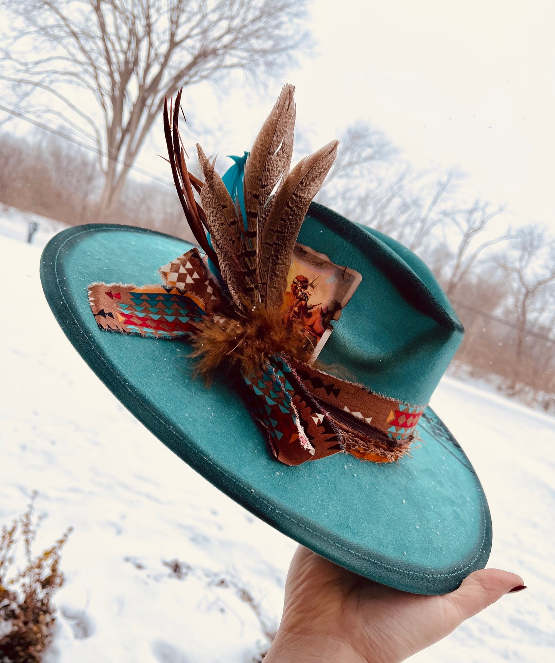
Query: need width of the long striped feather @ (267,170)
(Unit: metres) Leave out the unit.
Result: 0.028
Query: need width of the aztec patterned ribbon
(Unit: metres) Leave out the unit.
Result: 0.040
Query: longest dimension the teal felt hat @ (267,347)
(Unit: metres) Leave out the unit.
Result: 0.354
